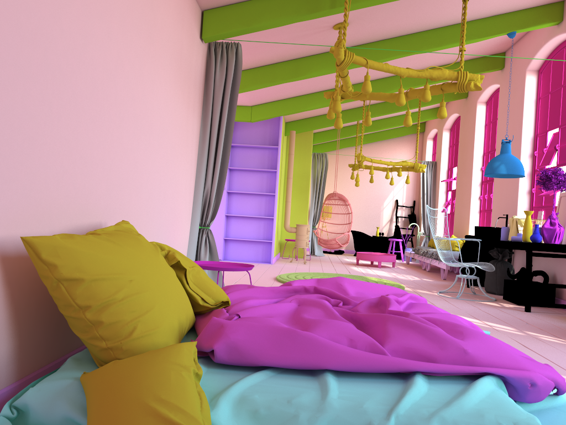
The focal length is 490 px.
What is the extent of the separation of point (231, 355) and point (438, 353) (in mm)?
929

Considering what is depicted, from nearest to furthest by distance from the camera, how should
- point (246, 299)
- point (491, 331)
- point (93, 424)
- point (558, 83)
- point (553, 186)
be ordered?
point (93, 424)
point (246, 299)
point (491, 331)
point (553, 186)
point (558, 83)

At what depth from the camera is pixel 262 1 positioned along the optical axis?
4.89m

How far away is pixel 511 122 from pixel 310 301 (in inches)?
271

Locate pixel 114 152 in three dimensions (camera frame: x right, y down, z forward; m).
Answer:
(-1.04, -0.40, 3.01)

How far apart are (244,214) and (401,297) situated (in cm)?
721

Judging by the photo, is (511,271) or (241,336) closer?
(241,336)

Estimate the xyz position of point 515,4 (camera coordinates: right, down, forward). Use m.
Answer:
(3.07, -2.82, 6.48)

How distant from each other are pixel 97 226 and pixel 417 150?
864 cm

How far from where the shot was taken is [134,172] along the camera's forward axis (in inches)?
132

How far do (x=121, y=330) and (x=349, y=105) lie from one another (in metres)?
9.23

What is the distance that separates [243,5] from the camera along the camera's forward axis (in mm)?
4898

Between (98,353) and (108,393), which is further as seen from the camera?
(98,353)

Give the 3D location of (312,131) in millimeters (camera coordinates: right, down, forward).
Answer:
(717, -2101, 11888)

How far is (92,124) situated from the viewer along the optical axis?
269 centimetres

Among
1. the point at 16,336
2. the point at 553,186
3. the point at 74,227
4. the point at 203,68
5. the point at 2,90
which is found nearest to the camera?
the point at 2,90

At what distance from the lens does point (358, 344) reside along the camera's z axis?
2196 mm

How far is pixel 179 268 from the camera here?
8.95ft

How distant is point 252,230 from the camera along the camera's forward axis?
999 cm

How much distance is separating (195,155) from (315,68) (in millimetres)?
2698

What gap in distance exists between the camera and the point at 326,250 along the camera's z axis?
15073 millimetres

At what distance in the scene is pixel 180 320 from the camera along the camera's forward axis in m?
2.29

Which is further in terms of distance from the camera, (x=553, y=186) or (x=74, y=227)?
(x=553, y=186)
